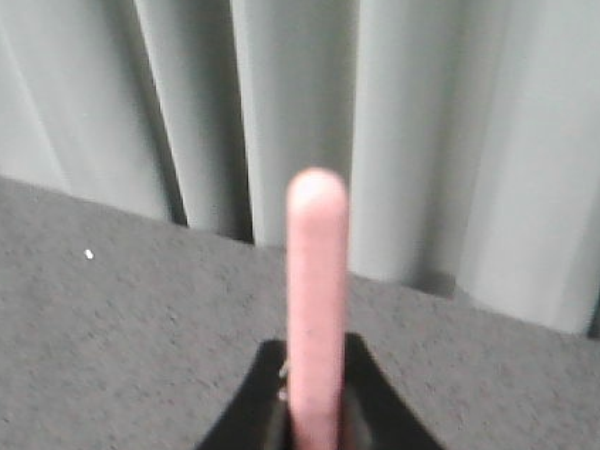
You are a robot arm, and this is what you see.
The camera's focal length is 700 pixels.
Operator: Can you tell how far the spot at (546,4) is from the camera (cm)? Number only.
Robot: 38.0
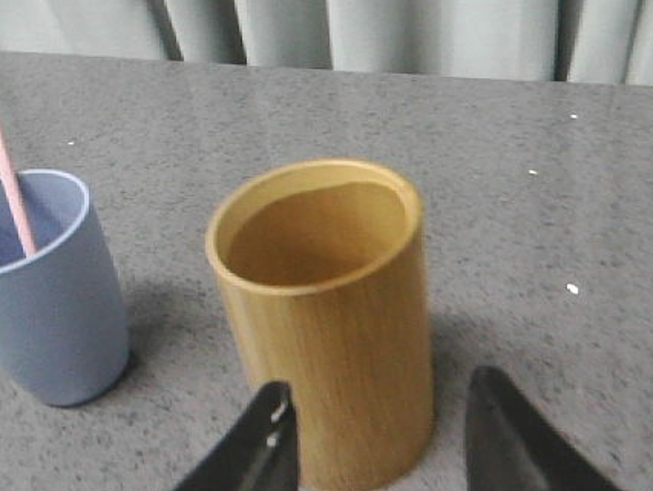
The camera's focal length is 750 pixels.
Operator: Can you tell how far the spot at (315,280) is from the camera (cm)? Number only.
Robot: 34.7
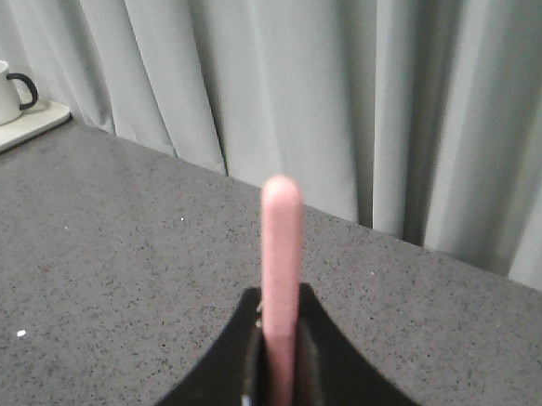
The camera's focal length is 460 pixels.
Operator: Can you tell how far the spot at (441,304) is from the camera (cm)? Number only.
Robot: 42.8
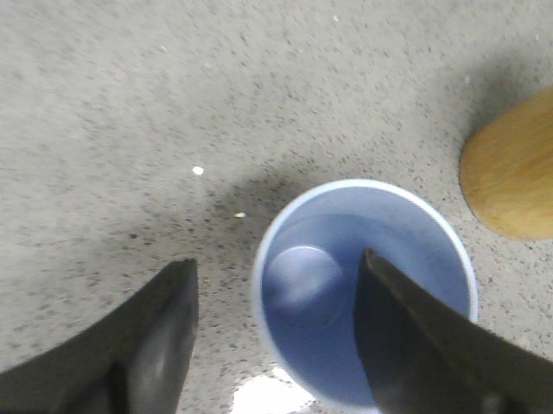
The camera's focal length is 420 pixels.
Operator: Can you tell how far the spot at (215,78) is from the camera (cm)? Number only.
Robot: 26.3
